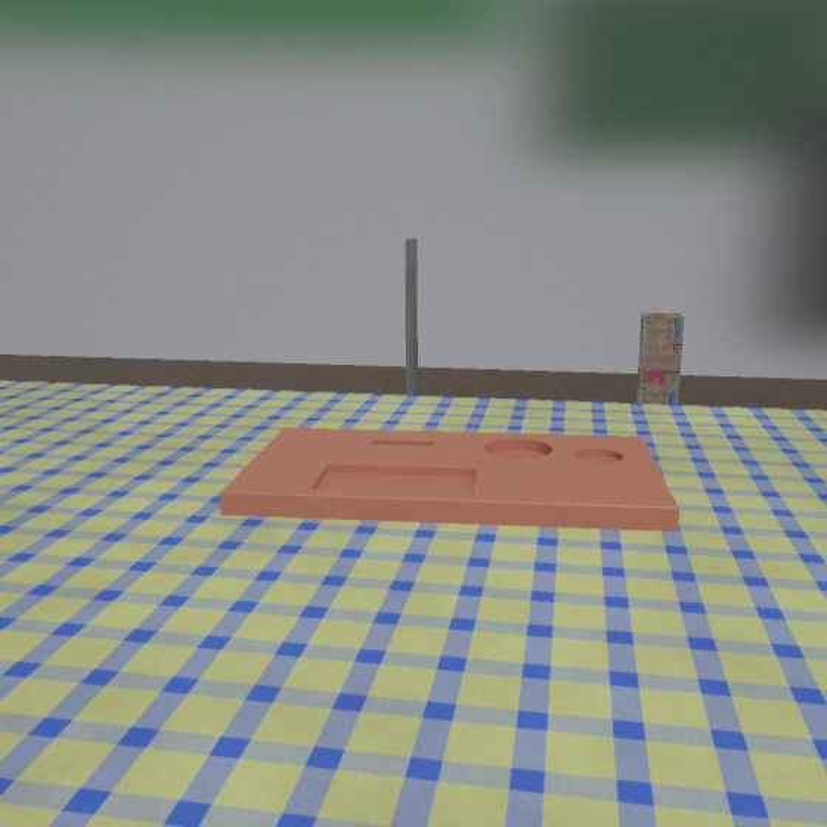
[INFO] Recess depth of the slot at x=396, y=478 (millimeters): 3 mm
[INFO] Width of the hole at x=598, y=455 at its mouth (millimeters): 20 mm
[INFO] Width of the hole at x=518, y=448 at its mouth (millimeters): 29 mm
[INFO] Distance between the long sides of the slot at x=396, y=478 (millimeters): 30 mm
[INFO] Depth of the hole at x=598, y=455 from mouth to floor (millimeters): 3 mm
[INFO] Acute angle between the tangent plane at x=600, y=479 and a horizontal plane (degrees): 0°
